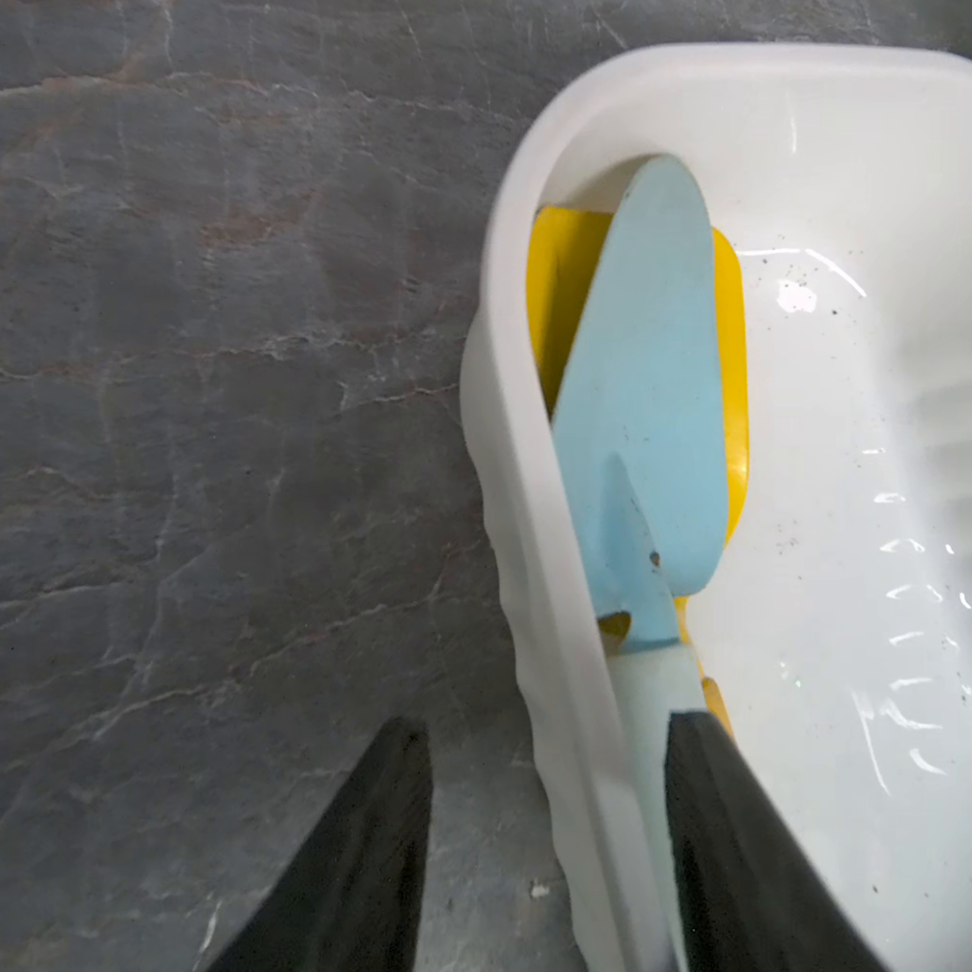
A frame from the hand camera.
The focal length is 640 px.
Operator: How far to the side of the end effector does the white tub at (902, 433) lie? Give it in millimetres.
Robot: 116 mm to the right, more or less.
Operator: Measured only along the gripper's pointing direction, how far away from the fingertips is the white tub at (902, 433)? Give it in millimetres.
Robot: Roughly 112 mm ahead of the tips.
